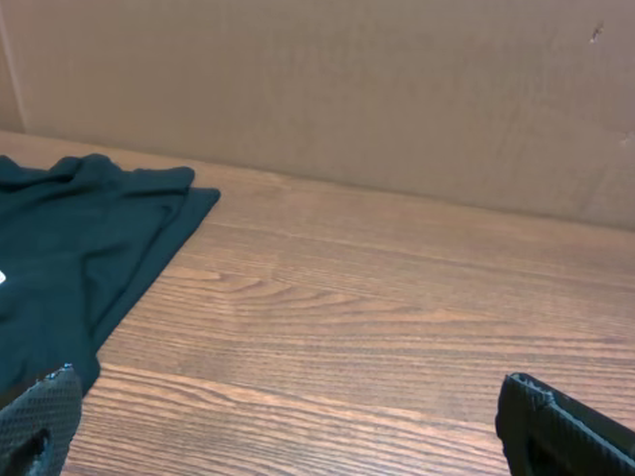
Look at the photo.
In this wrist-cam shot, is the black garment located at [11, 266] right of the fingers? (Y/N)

N

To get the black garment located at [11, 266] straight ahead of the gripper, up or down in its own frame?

down

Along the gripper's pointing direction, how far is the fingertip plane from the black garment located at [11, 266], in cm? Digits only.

23.9

